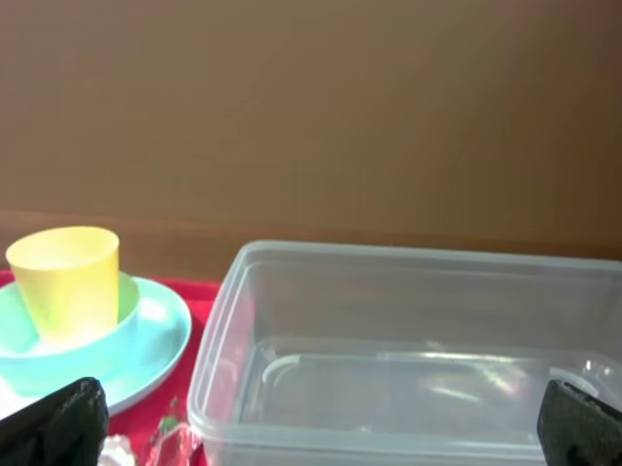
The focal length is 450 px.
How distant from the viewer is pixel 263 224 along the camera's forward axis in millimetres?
629

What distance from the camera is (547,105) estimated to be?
1.796 ft

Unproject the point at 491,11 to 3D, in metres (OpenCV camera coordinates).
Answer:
(0.206, -0.252, 0.507)

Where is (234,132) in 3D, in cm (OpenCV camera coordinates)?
(-9.7, -12.8, 58.1)

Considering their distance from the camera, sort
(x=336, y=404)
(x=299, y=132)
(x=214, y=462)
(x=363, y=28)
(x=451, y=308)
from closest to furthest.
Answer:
(x=214, y=462) < (x=336, y=404) < (x=451, y=308) < (x=363, y=28) < (x=299, y=132)

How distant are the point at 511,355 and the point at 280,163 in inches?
14.21

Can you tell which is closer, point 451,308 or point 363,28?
point 451,308

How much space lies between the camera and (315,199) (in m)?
0.614

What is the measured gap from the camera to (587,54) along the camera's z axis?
0.521 meters

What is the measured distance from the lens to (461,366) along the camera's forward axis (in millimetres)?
365

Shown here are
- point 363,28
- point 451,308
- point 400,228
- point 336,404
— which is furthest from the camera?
point 400,228

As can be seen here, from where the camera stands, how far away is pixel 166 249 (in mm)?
547

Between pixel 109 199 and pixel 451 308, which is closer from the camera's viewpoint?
pixel 451 308

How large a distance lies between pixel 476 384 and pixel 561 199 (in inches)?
14.29

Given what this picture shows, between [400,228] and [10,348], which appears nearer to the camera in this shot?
[10,348]

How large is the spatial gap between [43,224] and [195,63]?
289 mm

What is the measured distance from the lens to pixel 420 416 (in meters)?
0.323

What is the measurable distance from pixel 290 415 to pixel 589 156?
1.657 feet

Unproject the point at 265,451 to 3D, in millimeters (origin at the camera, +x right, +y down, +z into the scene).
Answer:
(-20, 94, 194)

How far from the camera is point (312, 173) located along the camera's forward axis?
1.962ft

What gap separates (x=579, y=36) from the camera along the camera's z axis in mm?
513

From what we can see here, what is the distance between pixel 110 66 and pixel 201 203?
200 mm

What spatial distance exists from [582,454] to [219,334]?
19.8 centimetres
